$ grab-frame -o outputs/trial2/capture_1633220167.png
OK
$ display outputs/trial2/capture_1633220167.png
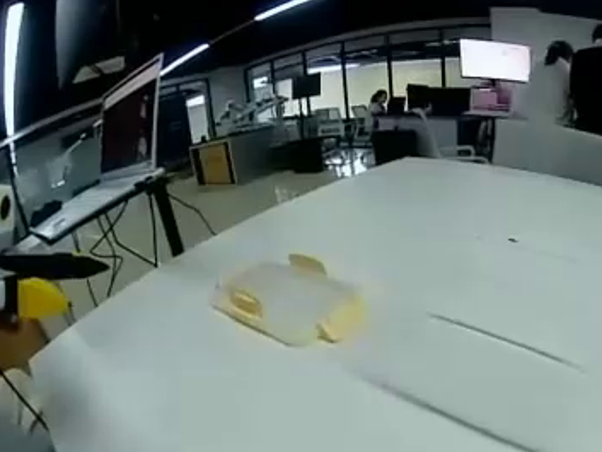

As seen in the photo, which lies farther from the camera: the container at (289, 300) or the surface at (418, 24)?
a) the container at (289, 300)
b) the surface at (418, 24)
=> b
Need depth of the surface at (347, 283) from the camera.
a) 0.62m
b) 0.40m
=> b
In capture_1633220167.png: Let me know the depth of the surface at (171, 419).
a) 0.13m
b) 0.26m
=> b
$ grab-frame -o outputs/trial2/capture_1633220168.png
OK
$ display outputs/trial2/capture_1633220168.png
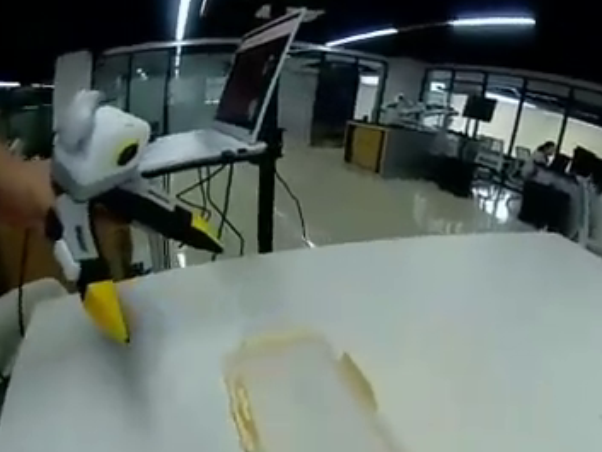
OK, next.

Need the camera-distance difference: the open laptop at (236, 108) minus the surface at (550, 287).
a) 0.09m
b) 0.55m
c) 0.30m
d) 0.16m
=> d
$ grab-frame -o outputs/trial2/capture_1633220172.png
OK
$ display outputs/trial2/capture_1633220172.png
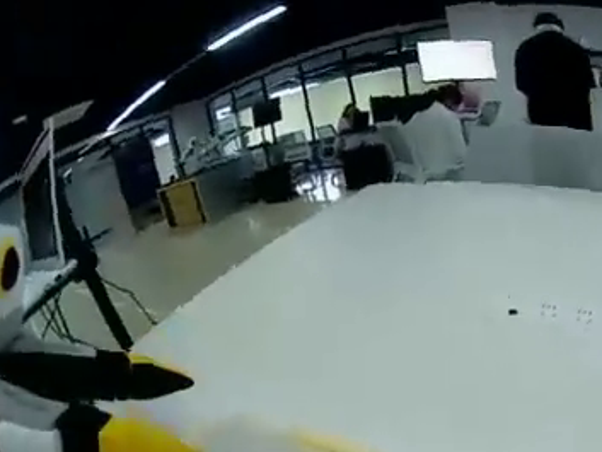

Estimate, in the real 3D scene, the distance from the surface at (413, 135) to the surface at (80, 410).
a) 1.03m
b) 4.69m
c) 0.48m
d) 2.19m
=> d
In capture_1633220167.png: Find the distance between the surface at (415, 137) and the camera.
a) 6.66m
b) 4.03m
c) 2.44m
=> b
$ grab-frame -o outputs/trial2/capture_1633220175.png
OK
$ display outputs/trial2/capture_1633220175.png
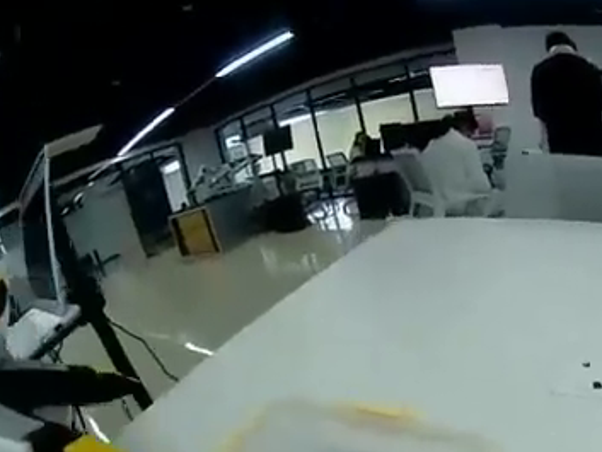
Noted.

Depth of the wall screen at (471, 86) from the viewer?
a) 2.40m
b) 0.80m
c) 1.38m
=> a
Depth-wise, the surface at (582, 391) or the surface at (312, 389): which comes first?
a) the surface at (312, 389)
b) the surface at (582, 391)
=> b
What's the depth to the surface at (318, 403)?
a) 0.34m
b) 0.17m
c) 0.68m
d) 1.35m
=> a
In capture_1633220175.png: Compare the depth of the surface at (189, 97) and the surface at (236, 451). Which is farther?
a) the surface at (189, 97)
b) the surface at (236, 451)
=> a
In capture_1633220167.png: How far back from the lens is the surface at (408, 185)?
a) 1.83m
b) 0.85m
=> b
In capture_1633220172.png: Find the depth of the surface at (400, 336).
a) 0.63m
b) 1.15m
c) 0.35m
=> c
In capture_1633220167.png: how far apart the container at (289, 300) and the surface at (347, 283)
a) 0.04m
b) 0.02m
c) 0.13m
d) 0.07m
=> d
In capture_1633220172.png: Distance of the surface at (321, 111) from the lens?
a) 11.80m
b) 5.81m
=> b
